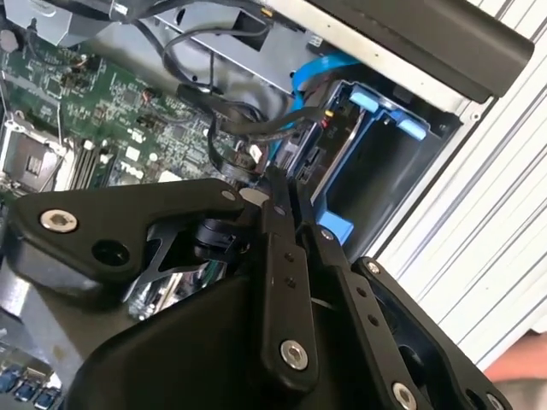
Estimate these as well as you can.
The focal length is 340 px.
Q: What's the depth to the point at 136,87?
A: Roughly 13.4in
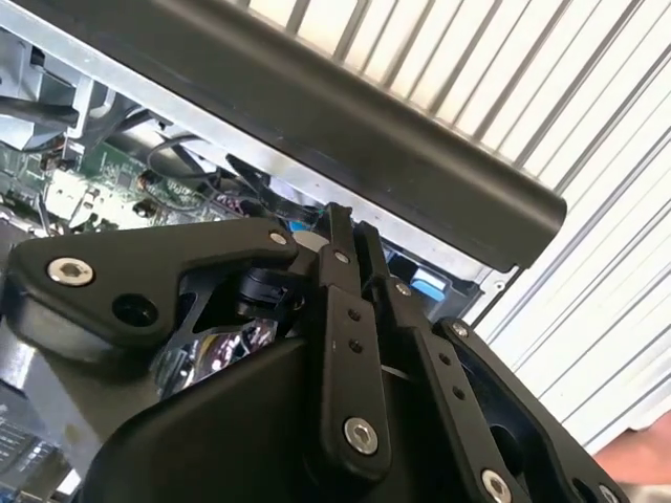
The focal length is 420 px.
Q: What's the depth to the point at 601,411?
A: Roughly 15.7in
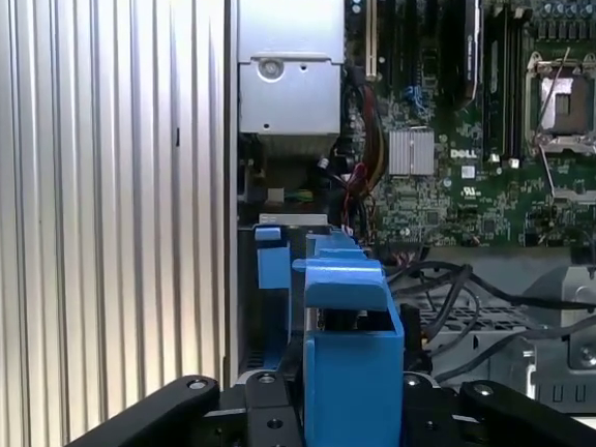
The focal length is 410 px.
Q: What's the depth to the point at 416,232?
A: Roughly 16.0in
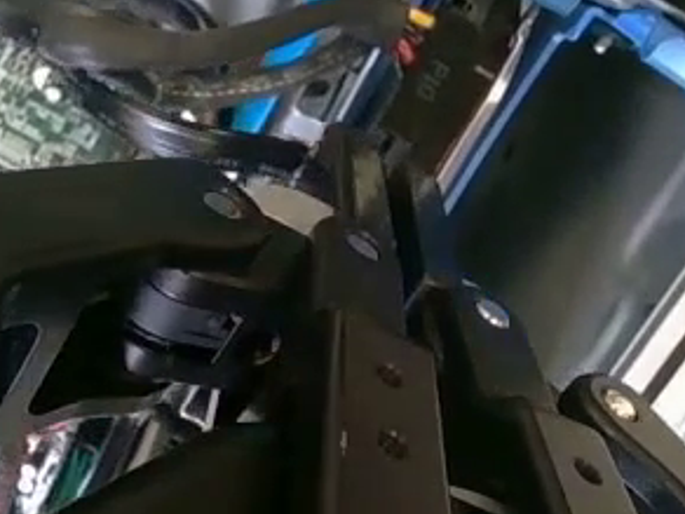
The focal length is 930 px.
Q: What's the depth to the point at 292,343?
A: Roughly 4.2in
